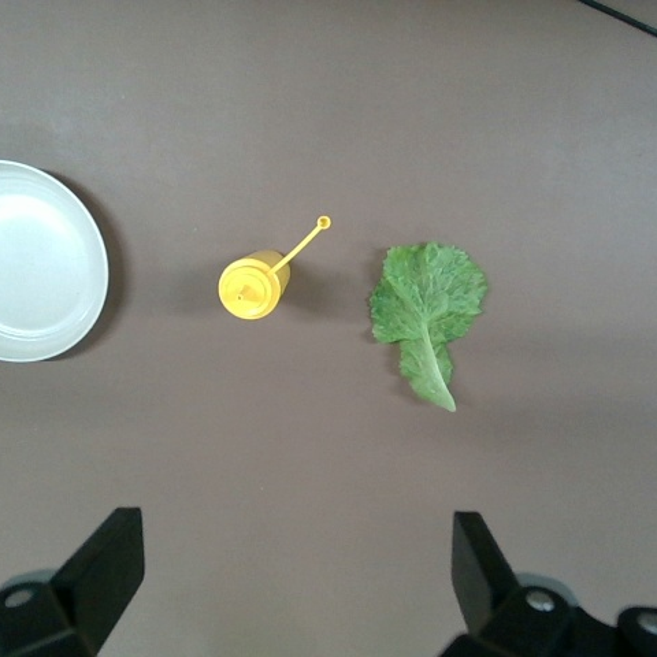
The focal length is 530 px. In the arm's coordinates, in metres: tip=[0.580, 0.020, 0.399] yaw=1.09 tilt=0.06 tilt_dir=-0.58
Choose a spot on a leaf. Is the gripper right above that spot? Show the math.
Leaf: pixel (426, 297)
Going straight down, the gripper lands at: (325, 320)
Error right in the image ~ 0.102 m
Error up in the image ~ 0.026 m
Image right, in the arm's axes = (cos(yaw), sin(yaw)) = (cos(1.09), sin(1.09)) = (0.462, 0.887)
Image up, in the arm's axes = (-sin(yaw), cos(yaw)) = (-0.887, 0.462)
Move = error right * image right + error up * image up = 0.102 * (0.462, 0.887) + 0.026 * (-0.887, 0.462) = (0.024, 0.102) m
New position = tip + move = (0.580, 0.020) + (0.024, 0.102) = (0.604, 0.122) m
Distance to move = sqrt(0.024**2 + 0.102**2) = 0.105 m
Lined up (within 0.02 m)? 0.105 >= 0.02, so no
